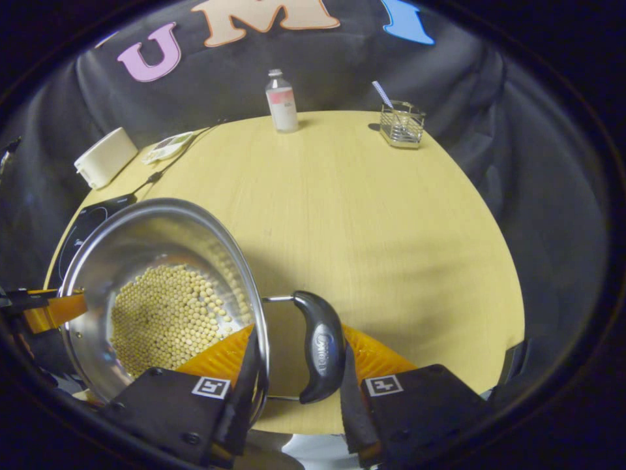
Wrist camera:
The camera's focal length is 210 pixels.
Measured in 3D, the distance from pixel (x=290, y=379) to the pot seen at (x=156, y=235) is 228 millimeters.
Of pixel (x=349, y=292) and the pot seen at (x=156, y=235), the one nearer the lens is the pot seen at (x=156, y=235).
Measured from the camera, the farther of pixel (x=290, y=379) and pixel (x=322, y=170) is pixel (x=322, y=170).
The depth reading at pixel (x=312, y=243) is 276 millimeters.
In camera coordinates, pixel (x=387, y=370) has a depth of 76 millimeters.
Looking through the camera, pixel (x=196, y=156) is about 455 millimeters away.
